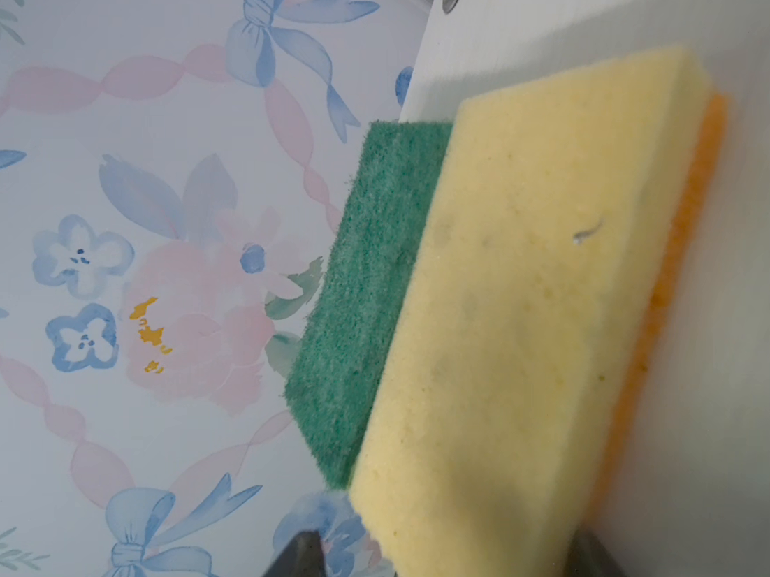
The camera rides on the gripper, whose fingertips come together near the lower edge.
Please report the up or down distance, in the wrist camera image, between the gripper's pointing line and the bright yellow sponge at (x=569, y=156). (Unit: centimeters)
6.7 centimetres up
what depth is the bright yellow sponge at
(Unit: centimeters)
9.6 centimetres
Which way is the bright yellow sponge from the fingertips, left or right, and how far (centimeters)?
2.7 centimetres to the right
